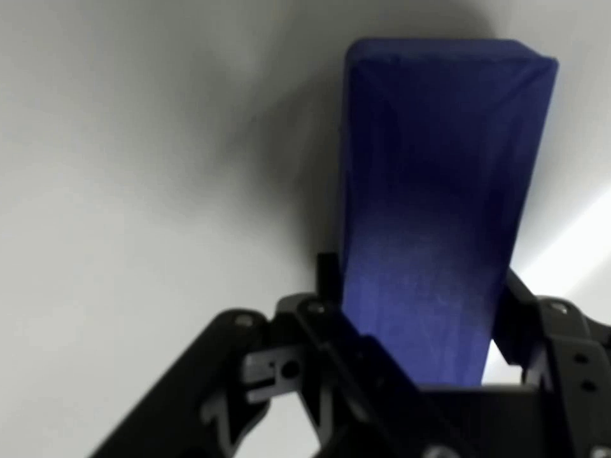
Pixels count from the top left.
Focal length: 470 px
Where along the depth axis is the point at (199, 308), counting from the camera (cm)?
19 cm
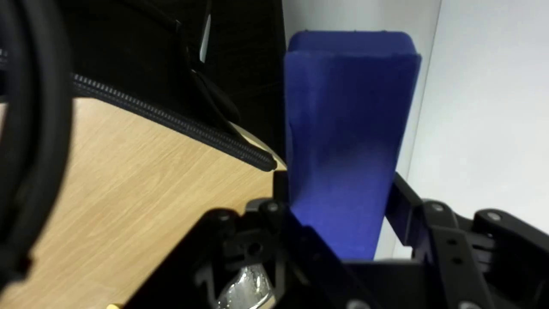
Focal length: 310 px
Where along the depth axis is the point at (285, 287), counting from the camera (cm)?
10 cm
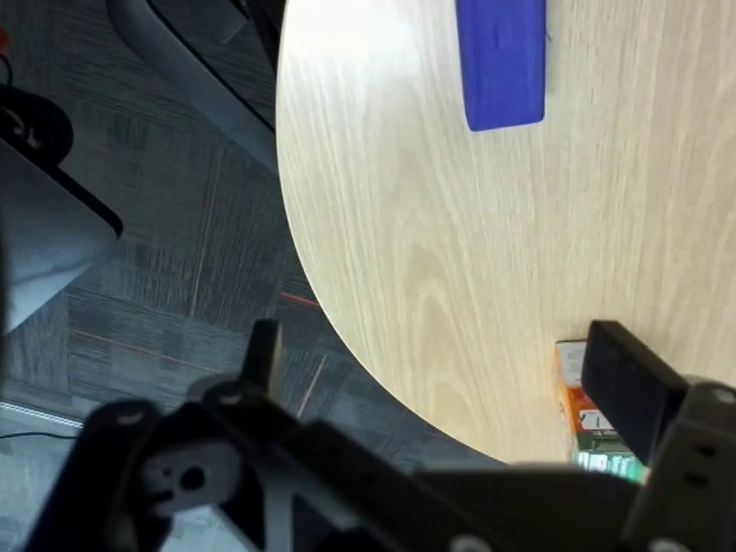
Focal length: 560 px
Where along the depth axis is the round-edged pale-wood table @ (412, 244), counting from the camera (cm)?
49 cm
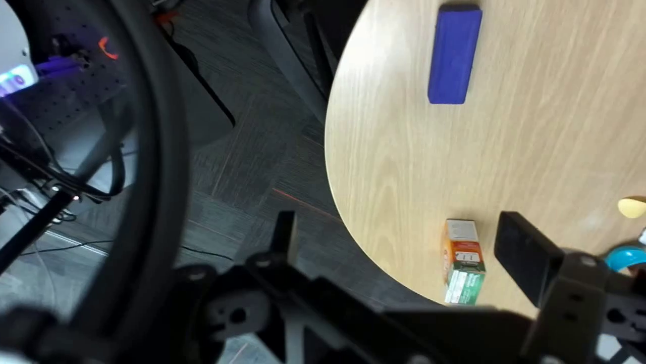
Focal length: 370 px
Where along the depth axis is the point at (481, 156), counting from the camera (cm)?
60 cm
